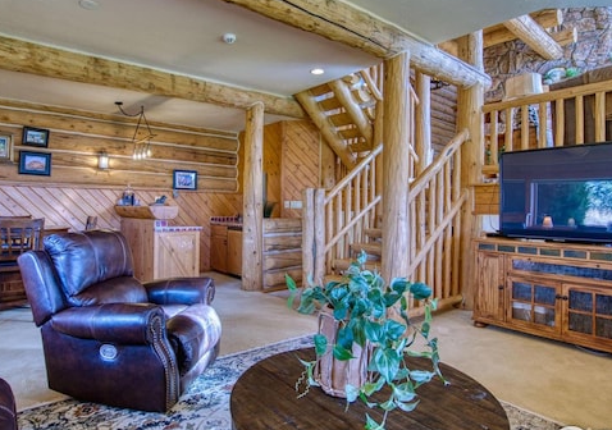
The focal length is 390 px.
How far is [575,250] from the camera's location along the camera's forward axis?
10.1 ft

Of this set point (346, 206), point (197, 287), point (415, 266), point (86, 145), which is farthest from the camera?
point (86, 145)

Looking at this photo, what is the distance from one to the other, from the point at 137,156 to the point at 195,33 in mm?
2587

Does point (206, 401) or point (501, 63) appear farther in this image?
point (501, 63)

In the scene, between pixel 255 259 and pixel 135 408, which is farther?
pixel 255 259

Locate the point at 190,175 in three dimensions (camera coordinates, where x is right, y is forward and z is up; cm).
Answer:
(-200, 675, 67)

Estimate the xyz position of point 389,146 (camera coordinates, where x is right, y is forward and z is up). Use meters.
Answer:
(0.78, 3.68, 0.64)

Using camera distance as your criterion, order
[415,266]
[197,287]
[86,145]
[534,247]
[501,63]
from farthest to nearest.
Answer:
[501,63], [86,145], [415,266], [534,247], [197,287]

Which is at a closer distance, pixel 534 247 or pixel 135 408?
pixel 135 408

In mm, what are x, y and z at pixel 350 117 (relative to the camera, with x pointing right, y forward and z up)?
(600, 5424, 1344)

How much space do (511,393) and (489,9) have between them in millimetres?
2873

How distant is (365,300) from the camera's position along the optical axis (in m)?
1.27

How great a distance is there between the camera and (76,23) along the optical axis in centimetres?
329

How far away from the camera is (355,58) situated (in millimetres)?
4108

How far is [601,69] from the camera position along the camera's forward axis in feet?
11.4

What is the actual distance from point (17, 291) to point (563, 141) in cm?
555

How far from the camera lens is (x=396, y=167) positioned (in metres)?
3.64

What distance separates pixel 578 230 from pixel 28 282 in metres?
3.89

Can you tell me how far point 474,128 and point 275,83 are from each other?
2425 mm

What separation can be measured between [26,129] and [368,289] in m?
5.74

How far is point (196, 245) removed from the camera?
16.6 ft

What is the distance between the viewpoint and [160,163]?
645 cm

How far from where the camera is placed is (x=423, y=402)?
1.32 m
